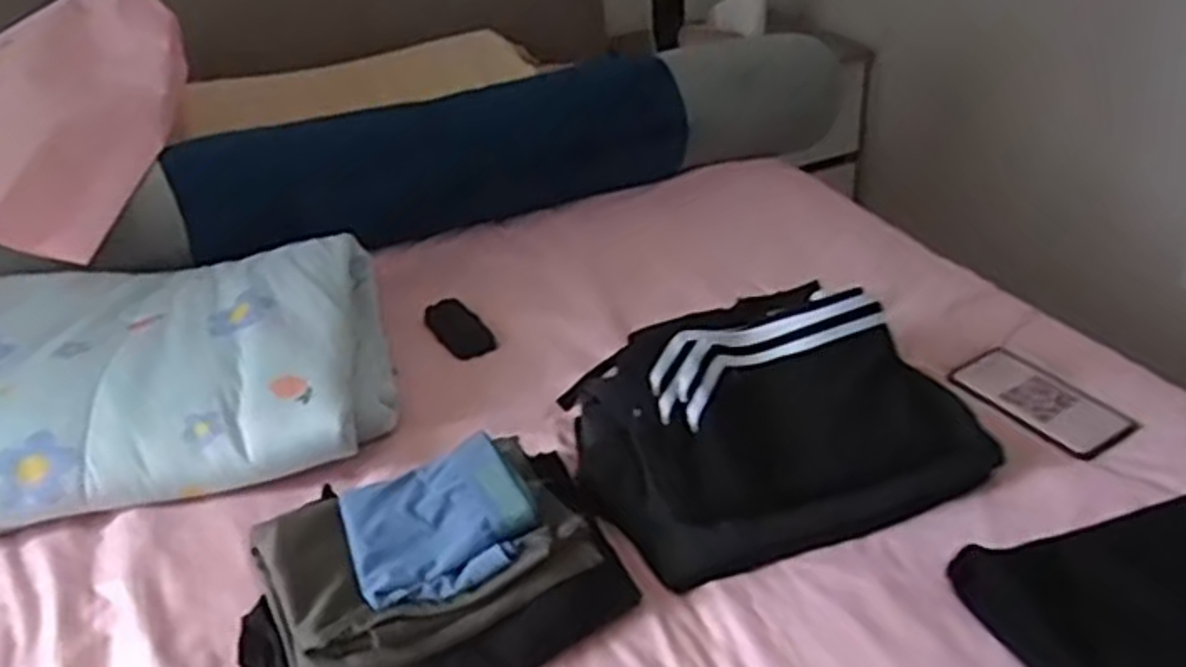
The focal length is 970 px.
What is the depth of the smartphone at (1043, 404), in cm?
95.4
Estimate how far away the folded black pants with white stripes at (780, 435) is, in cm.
87.7
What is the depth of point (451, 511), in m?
0.75
